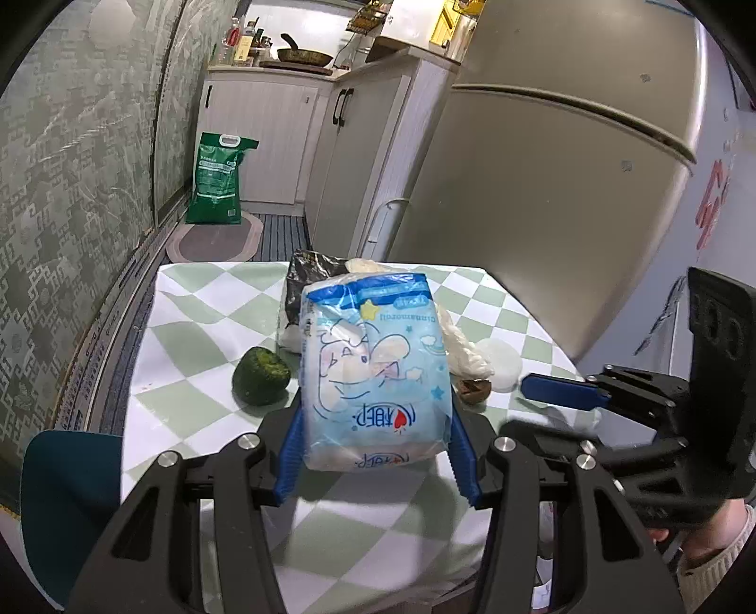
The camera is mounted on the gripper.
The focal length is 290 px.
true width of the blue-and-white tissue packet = 5.4 centimeters.
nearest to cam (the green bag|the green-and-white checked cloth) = The green-and-white checked cloth.
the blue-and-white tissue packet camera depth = 9.9 centimeters.
